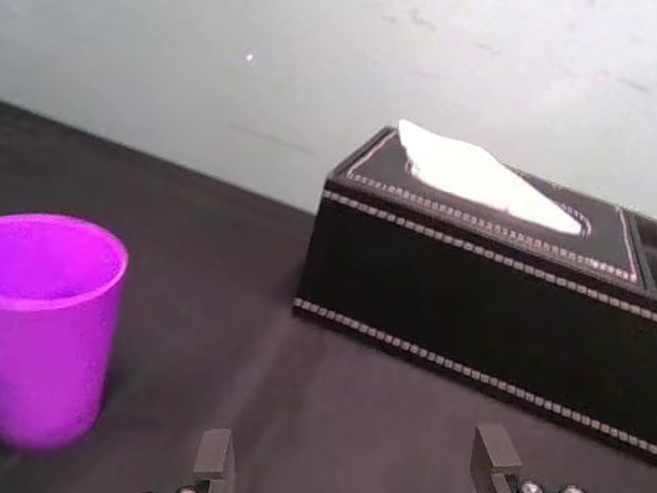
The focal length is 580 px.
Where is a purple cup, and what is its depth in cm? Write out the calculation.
Location: (32, 280)
Endpoints: (15, 216), (90, 425)
Size in the image = √((90 - 15)² + (425 - 216)²) = 222 px
True size ≈ 9.3 cm
Depth = focal length · true size / size in the image = 580 · 9.3 / 222 = 24.3 cm
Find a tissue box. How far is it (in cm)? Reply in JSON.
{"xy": [628, 330], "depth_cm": 28.8}
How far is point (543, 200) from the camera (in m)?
0.33
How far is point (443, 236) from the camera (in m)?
0.30
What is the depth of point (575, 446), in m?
0.32
